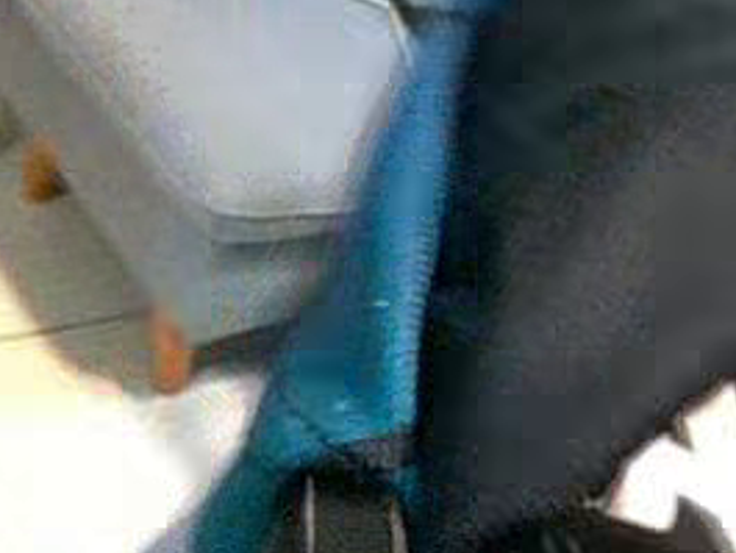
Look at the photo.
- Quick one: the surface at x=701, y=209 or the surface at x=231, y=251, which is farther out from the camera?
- The surface at x=231, y=251 is farther.
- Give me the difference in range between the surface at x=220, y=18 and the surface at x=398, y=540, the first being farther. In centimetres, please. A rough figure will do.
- 96 centimetres farther.
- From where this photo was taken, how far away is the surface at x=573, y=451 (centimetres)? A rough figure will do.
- About 9 centimetres.
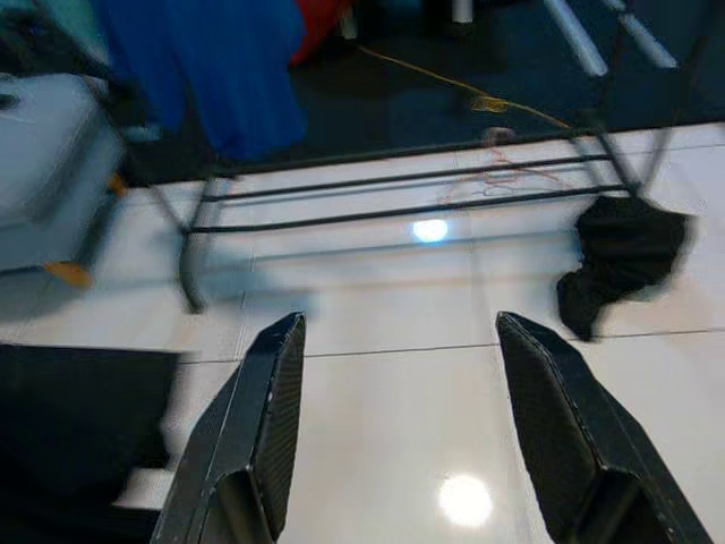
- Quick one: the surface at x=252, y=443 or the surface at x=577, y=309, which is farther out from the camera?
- The surface at x=577, y=309 is farther.
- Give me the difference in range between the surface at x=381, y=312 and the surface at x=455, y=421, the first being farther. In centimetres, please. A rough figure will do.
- 16 centimetres farther.
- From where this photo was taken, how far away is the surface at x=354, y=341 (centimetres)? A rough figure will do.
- About 93 centimetres.
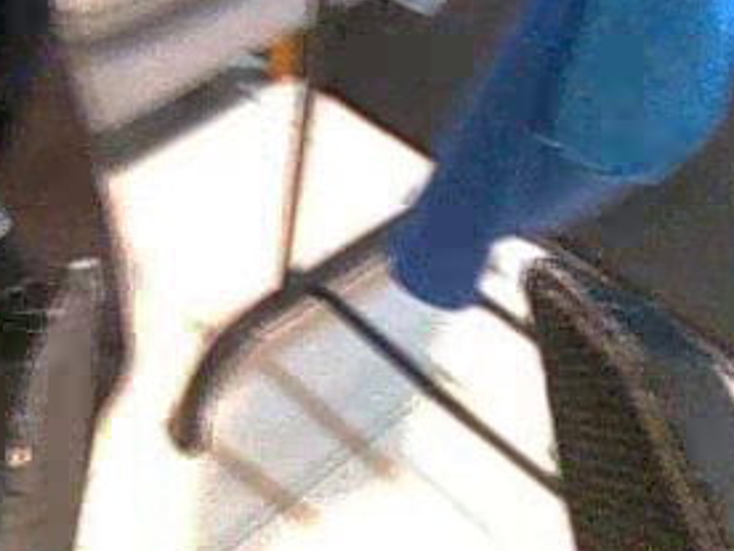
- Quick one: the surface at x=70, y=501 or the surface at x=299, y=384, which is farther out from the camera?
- The surface at x=299, y=384 is farther.
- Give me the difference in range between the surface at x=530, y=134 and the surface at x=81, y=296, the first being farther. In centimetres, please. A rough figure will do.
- 39 centimetres farther.
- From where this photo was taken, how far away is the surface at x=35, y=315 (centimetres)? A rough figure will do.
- About 9 centimetres.
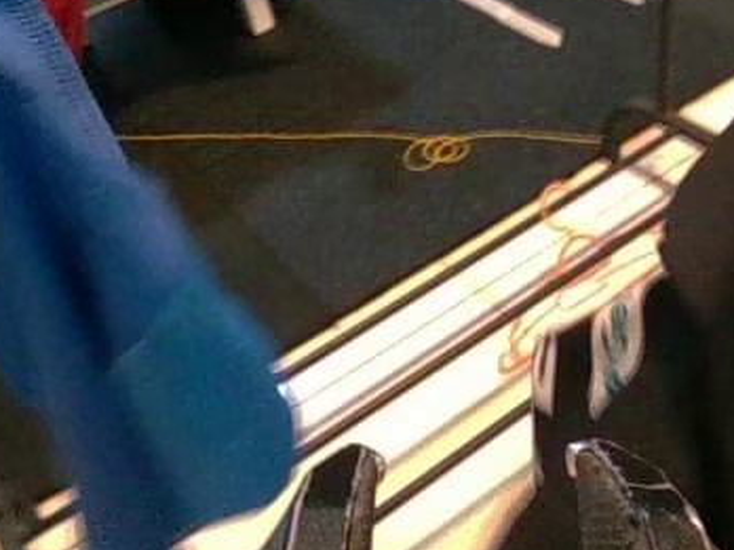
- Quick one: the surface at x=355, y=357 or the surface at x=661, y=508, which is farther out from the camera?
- The surface at x=355, y=357 is farther.
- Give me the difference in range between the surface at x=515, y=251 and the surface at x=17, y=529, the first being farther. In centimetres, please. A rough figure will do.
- 29 centimetres farther.
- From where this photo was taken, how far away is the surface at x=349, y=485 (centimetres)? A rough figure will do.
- About 10 centimetres.
